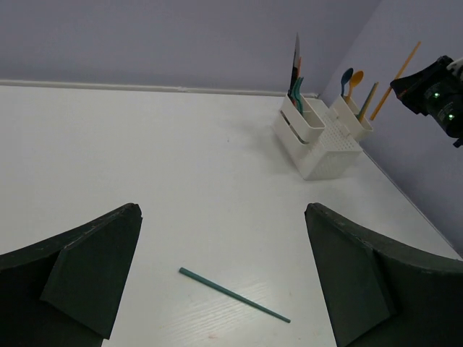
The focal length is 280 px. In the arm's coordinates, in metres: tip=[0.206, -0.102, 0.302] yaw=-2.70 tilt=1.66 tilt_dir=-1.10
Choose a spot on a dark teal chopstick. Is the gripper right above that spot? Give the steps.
Dark teal chopstick: pixel (184, 271)
Where the gripper would land: below the picture
Gap right in the picture ≈ 0.025 m
Gap up in the picture ≈ 0.104 m
Picture right, in the arm's axes = (cos(yaw), sin(yaw)) = (cos(-2.70), sin(-2.70)) = (-0.904, -0.427)
Picture up, in the arm's axes = (-sin(yaw), cos(yaw)) = (0.427, -0.904)
Move = gap right * picture right + gap up * picture up = 0.025 * (-0.904, -0.427) + 0.104 * (0.427, -0.904) = (0.022, -0.105) m
Goal = tip + move = (0.206, -0.102) + (0.022, -0.105) = (0.228, -0.207) m
Length of the move = sqrt(0.022^2 + (-0.105)^2) = 0.107 m
Lined up (within 0.02 m)? 0.107 >= 0.02, so no
